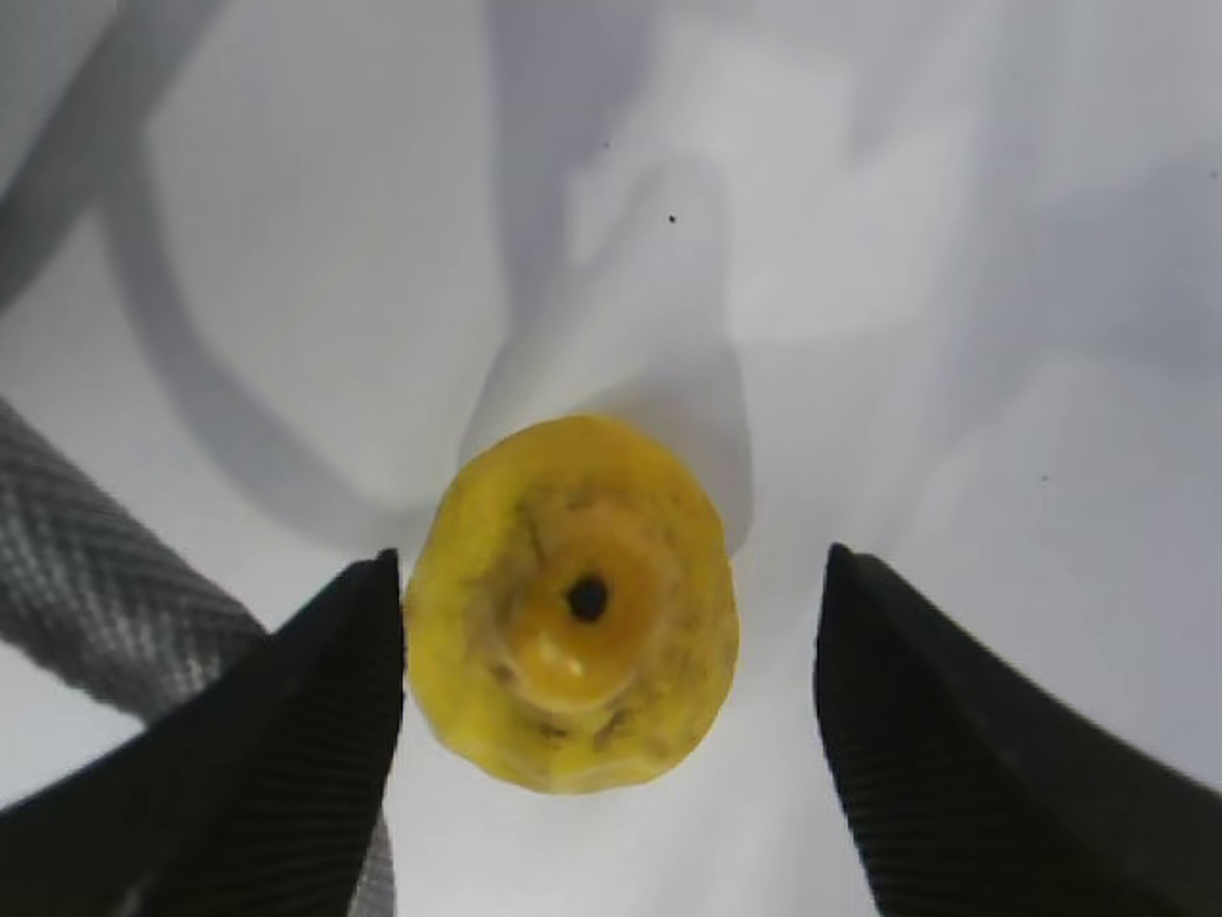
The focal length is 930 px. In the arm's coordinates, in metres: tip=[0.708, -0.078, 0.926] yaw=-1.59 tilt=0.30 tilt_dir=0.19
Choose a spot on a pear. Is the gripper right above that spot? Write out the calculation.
Pear: at (573, 602)
Where the gripper would land: (614, 560)
Offset right in the image ≈ -0.006 m
Offset up in the image ≈ -0.006 m
Image right, in the arm's axes = (cos(yaw), sin(yaw)) = (cos(-1.59), sin(-1.59)) = (-0.019, -1.000)
Image up, in the arm's axes = (-sin(yaw), cos(yaw)) = (1.000, -0.019)
Move = offset right · image right + offset up · image up = -0.006 · (-0.019, -1.000) + (-0.006) · (1.000, -0.019) = (-0.006, 0.006) m
Goal = tip + move = (0.708, -0.078) + (-0.006, 0.006) = (0.702, -0.072) m
Length of the move = √((-0.006)² + 0.006²) = 0.008 m
Lined up (within 0.02 m)? 0.008 < 0.02, so yes
